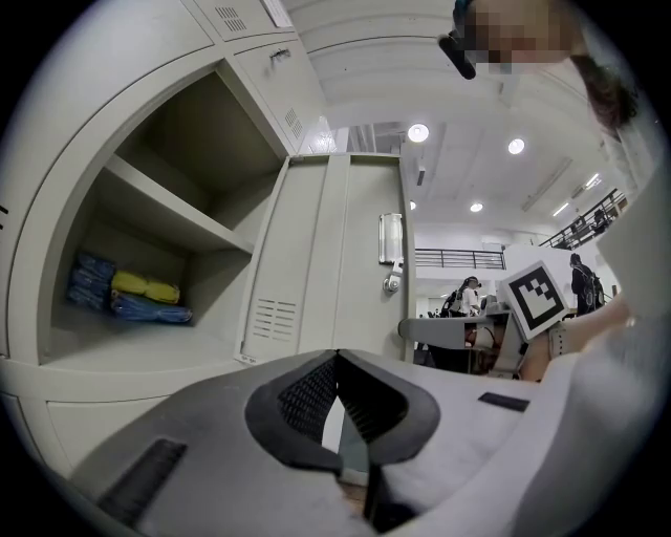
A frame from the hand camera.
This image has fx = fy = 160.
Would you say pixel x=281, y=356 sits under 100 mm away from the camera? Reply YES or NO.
NO
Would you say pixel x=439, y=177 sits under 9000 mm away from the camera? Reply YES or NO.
YES
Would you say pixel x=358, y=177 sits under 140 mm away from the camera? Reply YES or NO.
NO
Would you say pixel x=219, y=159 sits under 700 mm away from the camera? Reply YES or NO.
YES
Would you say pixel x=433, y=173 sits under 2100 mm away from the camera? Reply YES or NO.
NO
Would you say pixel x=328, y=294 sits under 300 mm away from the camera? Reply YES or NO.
YES
